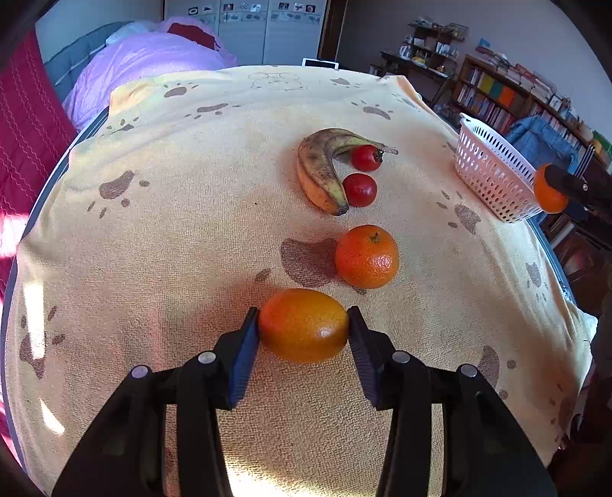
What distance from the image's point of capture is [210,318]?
0.408 feet

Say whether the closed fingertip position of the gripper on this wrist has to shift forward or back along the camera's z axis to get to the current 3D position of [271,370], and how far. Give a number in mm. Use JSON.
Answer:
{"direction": "back", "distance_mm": 18}

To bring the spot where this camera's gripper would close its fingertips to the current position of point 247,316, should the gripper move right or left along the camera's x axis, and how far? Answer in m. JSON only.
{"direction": "left", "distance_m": 0.027}

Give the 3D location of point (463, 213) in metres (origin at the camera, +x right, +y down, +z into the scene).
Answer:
(0.178, -0.043, 0.217)

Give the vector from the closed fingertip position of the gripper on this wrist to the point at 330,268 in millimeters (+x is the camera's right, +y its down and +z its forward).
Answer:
(18, -24, 24)

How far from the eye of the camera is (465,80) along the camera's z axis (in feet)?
4.602

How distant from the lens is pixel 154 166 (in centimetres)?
18.6

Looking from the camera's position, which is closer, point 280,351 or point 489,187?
point 280,351

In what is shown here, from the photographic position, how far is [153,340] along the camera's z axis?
0.358 ft

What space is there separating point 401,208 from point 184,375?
0.205 metres

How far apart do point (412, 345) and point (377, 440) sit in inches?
2.50

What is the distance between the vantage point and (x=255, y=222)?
167mm

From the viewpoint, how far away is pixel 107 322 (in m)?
0.106

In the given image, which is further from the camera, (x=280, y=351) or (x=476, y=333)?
(x=476, y=333)

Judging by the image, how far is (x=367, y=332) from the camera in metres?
0.093

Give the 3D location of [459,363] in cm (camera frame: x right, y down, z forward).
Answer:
(10.7, 7.6, 12.3)

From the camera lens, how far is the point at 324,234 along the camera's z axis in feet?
0.556

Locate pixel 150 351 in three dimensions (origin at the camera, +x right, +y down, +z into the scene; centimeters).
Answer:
(-8.8, 5.7, 10.5)

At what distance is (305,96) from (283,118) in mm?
104

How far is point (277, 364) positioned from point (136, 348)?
85mm

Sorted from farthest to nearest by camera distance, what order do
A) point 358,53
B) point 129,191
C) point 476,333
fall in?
point 358,53 → point 129,191 → point 476,333

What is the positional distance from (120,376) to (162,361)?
0.106 ft

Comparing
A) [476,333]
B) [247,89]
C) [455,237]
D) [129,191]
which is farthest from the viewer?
[247,89]

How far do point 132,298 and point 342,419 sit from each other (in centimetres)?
14.4

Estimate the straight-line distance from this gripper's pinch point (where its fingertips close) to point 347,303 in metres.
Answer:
0.030

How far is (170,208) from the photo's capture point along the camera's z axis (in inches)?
6.39

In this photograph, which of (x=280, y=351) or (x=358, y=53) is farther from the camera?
(x=358, y=53)
